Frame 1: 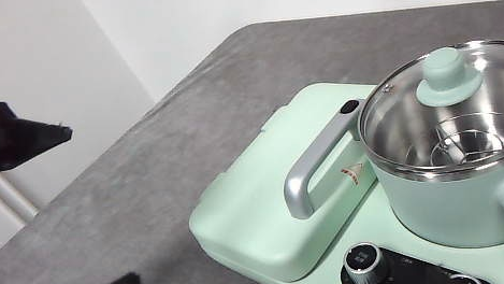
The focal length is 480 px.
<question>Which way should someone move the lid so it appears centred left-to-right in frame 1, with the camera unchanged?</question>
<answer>Left.</answer>
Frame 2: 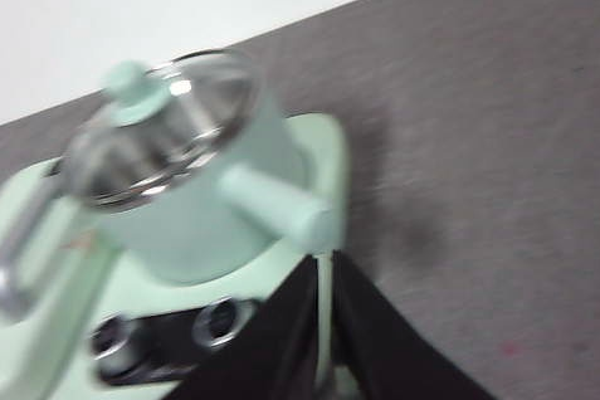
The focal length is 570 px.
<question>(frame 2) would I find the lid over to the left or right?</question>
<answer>Left.</answer>
